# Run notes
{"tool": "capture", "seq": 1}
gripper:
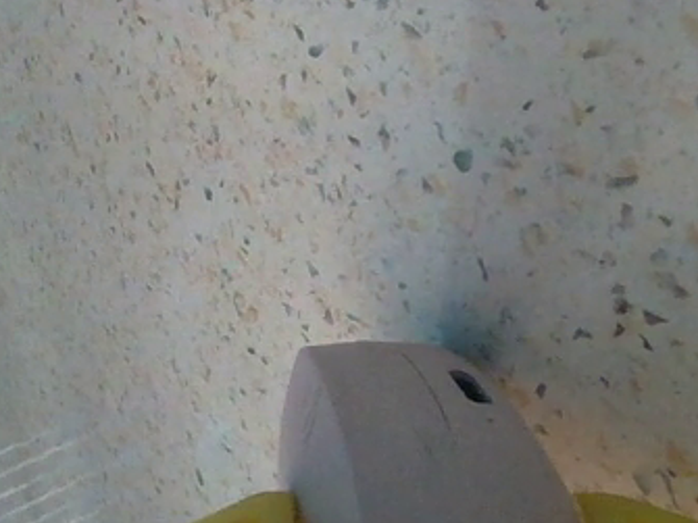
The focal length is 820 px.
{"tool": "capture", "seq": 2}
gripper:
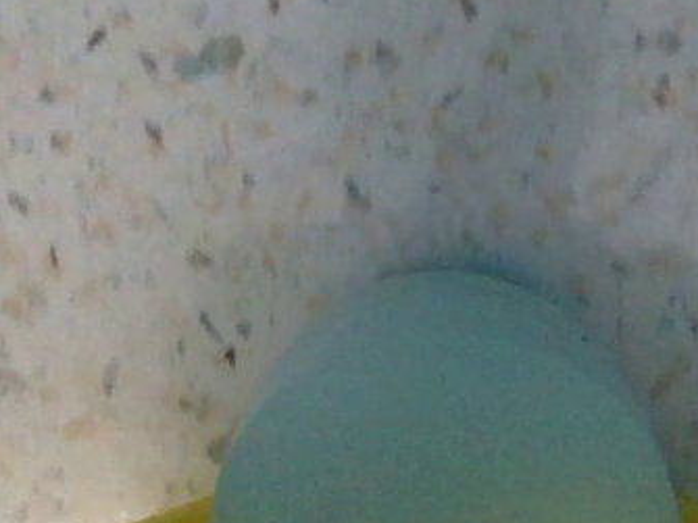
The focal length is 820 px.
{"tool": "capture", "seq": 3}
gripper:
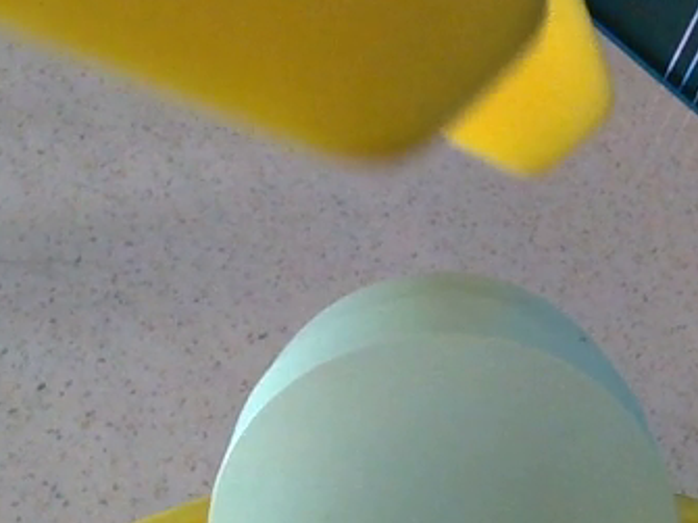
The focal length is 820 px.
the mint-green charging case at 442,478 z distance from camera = 6.4 centimeters
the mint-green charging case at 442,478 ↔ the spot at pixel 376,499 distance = 0.5 centimeters
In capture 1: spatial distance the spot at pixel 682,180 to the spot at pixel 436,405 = 3.4 centimeters
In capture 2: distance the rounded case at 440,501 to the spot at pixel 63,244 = 5.1 centimeters
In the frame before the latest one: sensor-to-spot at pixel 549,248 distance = 8.5 centimeters
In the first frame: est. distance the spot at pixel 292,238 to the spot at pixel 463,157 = 4.9 centimeters
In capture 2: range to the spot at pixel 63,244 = 9.2 centimeters
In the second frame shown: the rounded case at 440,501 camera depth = 6.4 centimeters
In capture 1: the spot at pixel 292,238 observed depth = 14.4 centimeters
